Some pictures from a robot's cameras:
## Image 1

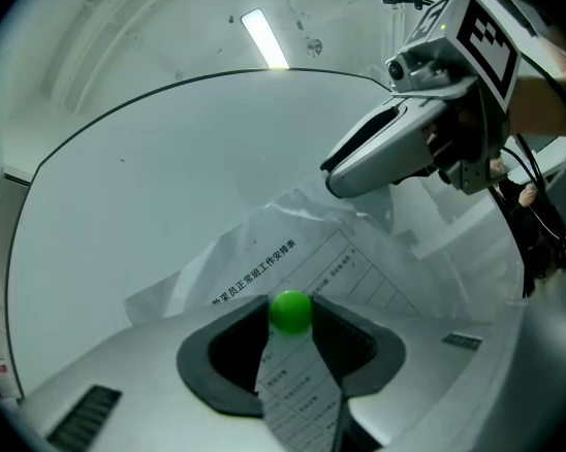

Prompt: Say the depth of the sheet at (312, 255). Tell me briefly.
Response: Depth: 4.8 inches.

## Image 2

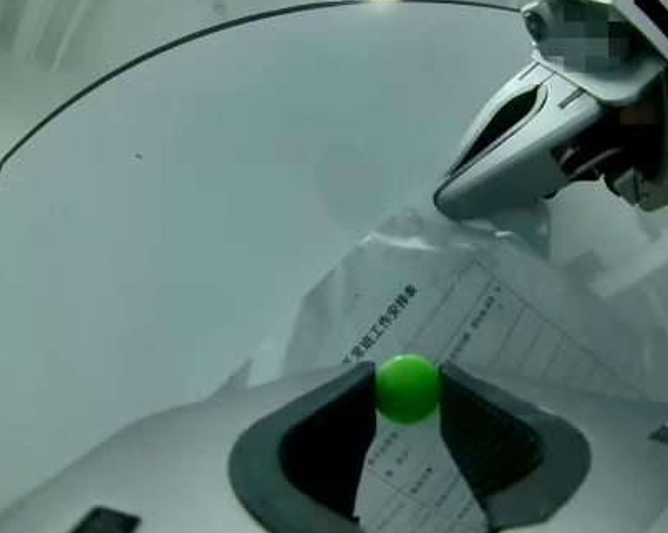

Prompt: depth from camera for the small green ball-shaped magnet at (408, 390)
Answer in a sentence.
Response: It's about 4.3 inches away.

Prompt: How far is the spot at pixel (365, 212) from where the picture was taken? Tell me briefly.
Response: 6.1 inches or so.

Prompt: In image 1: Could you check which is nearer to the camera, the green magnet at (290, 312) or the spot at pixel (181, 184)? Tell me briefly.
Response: Closer: the green magnet at (290, 312)

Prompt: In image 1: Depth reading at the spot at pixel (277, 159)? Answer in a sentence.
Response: It's roughly 6.5 inches from the lens.

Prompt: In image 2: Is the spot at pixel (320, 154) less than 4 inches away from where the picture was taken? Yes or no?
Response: No.

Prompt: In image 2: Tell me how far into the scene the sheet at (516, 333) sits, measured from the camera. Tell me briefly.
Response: Roughly 4.6 inches.

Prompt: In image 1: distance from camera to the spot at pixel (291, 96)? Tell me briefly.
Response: 9.4 inches.

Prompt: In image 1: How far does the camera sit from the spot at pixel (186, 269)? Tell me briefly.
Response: Roughly 4.3 inches.

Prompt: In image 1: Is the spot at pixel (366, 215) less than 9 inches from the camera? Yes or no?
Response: Yes.

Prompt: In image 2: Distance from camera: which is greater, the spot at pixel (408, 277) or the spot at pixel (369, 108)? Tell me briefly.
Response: the spot at pixel (369, 108)

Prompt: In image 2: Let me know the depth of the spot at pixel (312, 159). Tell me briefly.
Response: Roughly 6.9 inches from the viewpoint.

